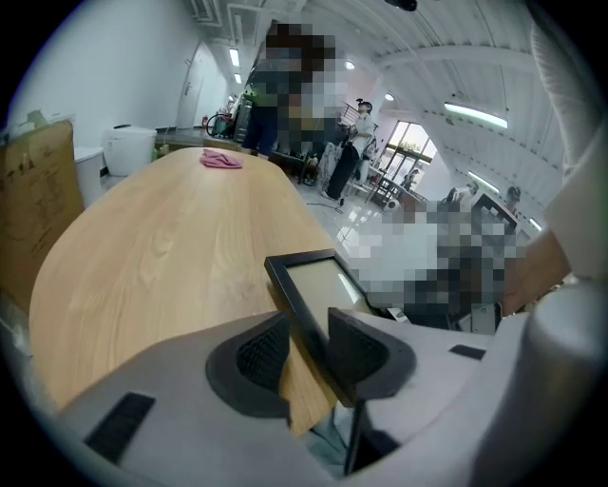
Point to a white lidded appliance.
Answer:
(128, 148)

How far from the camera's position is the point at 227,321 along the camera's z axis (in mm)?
114

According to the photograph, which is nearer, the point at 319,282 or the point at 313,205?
the point at 319,282

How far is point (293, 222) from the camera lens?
298mm

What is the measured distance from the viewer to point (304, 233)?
10.98 inches

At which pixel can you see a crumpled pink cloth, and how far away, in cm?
(221, 158), 43.1 cm

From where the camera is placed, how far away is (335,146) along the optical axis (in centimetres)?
215.8

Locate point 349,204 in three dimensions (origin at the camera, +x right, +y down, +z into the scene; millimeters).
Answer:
(747, -632, 2426)

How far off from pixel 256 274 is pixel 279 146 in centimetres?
281.6

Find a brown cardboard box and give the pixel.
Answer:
[37, 204]

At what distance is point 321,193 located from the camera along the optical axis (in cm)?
227.5

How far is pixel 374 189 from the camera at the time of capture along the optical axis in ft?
11.568

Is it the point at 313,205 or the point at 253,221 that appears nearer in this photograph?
the point at 253,221

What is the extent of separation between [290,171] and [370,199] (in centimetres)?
233.3

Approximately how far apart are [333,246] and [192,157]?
601 mm

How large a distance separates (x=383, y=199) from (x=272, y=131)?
3.477 meters

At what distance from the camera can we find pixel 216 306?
0.390ft

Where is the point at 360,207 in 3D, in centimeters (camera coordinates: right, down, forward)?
(102.0, -62.7, 258.8)

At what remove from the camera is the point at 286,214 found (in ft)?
1.028

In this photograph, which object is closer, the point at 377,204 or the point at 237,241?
the point at 237,241
